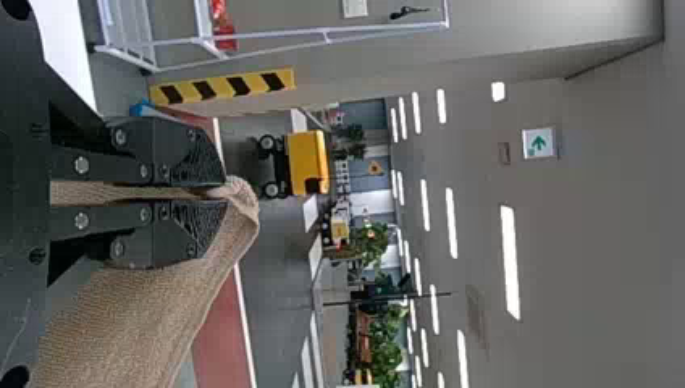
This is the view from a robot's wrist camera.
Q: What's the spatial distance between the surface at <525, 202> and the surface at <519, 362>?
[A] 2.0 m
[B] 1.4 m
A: A
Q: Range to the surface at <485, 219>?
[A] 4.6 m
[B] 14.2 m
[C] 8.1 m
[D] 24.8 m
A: A
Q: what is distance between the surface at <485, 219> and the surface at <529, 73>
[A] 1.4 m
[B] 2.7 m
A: B
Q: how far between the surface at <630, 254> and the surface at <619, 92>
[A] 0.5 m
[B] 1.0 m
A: B
